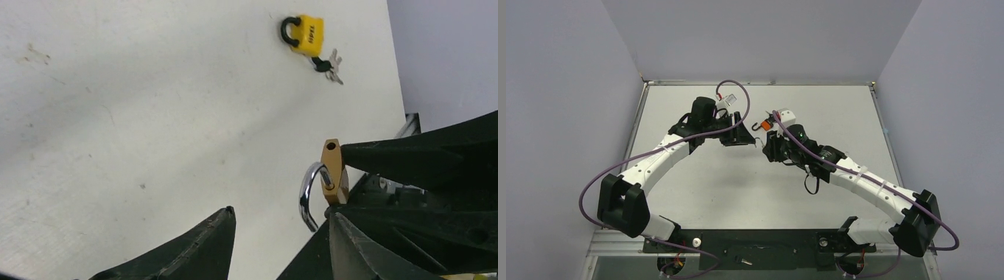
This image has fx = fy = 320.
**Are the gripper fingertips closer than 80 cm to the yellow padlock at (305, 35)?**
yes

